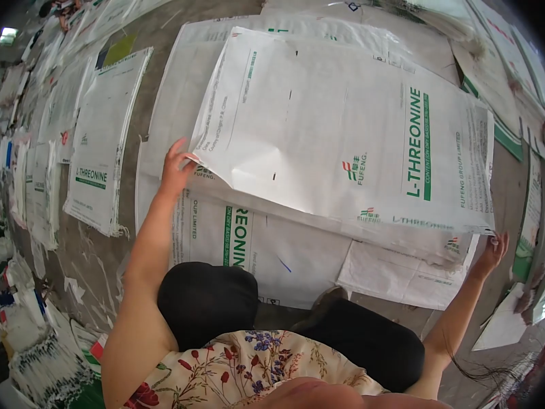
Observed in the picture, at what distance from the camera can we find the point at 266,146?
0.573m

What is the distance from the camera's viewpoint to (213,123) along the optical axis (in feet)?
1.904

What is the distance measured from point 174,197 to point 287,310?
51.0cm

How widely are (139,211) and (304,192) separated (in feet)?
2.051

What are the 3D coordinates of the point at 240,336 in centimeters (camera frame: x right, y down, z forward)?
(-4.4, 18.6, 25.2)

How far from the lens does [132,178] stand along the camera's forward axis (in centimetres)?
71.5

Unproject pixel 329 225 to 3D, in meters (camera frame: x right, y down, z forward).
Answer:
(0.157, 0.056, 0.563)

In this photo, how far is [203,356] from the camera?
0.638 ft

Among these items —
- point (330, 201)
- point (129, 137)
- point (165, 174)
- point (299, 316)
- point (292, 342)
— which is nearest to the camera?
point (292, 342)

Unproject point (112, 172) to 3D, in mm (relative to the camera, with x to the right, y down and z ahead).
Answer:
(-692, -150, 709)

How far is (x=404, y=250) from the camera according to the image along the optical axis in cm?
54.5

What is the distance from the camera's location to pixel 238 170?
1.762ft

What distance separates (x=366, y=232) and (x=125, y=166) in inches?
36.94

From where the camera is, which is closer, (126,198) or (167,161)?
(167,161)

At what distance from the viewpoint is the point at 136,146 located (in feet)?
2.308

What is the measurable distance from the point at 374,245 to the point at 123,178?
0.987 m

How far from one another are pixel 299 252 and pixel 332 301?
0.632ft

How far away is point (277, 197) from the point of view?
1.823 ft

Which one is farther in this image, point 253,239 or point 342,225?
point 253,239

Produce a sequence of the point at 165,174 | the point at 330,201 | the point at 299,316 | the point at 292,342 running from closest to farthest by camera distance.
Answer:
the point at 292,342, the point at 165,174, the point at 330,201, the point at 299,316

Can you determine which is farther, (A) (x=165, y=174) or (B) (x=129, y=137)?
(B) (x=129, y=137)

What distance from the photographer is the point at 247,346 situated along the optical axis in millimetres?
234

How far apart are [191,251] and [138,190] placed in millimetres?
335
